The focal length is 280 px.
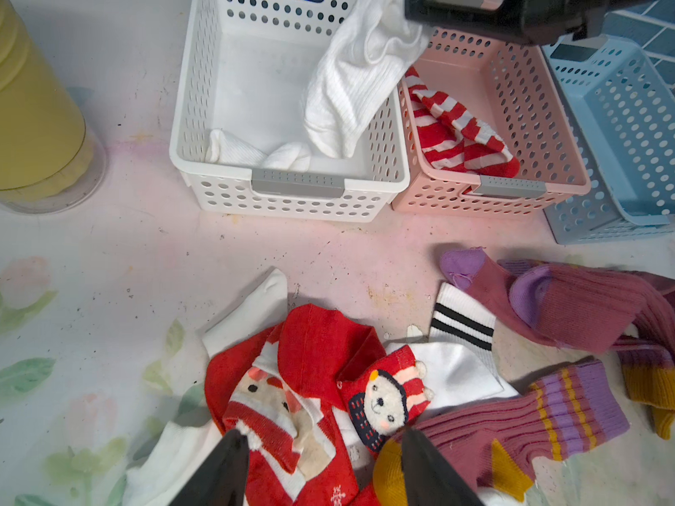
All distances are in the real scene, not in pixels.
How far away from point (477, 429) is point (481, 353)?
0.075 metres

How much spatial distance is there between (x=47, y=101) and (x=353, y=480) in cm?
36.8

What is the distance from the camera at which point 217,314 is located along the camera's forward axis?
267 millimetres

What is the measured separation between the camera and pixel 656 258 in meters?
0.446

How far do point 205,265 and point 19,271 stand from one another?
0.514 feet

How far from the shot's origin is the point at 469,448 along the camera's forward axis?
10.00 inches

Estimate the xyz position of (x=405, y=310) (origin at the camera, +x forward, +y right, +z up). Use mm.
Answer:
(316, 75, -61)

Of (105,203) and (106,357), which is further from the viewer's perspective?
(105,203)

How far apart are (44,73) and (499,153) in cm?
42.9

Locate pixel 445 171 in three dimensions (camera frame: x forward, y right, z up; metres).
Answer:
(0.286, 0.104, 0.073)

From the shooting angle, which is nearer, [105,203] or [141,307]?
[141,307]

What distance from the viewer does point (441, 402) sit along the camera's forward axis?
0.270 m

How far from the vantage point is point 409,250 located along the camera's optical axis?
344 mm

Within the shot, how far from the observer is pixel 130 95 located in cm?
33.4

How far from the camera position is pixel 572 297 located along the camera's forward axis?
0.287 m

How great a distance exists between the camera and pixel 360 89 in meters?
0.238

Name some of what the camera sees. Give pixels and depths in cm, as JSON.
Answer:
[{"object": "pink basket", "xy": [492, 197], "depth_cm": 33.1}]

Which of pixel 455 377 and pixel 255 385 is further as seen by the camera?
pixel 455 377
